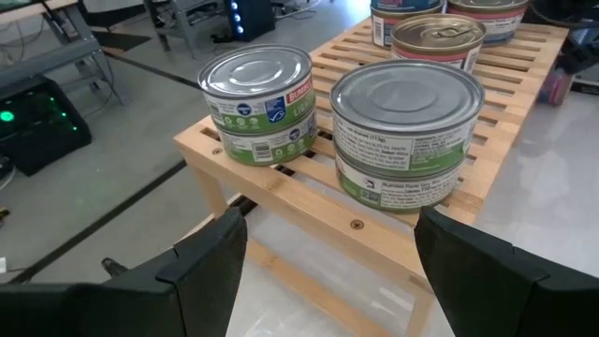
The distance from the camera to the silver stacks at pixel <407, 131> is 0.149 metres.
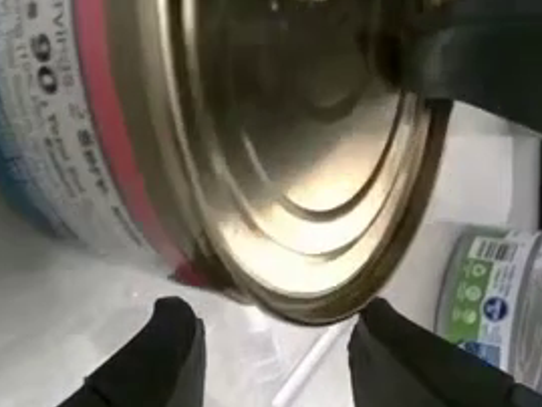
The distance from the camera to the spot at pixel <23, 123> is 0.081 metres.
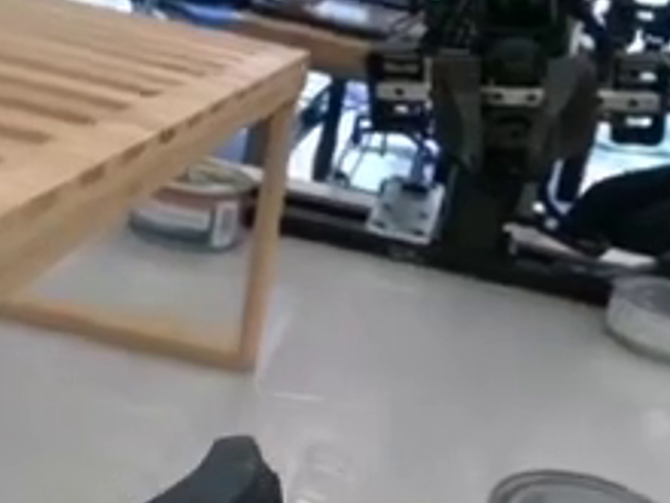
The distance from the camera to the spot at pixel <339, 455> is 0.387 metres.
